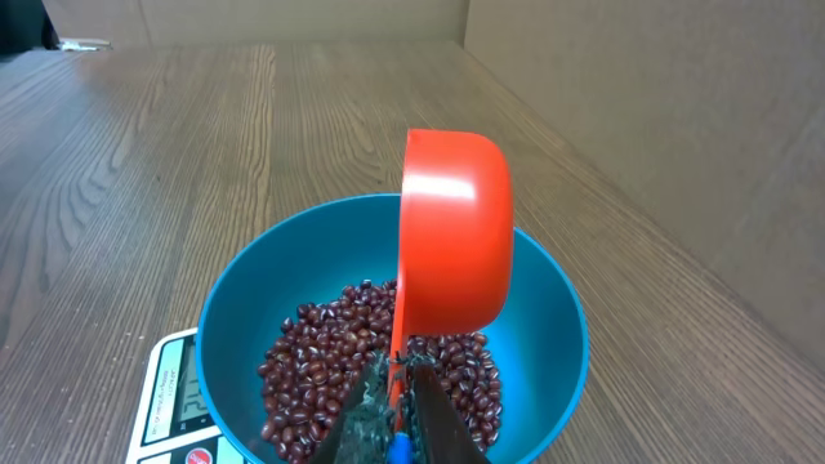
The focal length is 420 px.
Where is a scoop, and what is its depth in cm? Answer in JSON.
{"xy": [456, 192], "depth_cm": 10.3}
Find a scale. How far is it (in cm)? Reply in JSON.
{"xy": [175, 433], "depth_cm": 22.1}
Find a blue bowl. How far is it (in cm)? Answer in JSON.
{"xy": [325, 250], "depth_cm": 25.0}
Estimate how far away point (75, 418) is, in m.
0.242
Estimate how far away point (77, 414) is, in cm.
24.4
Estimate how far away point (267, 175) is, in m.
0.454
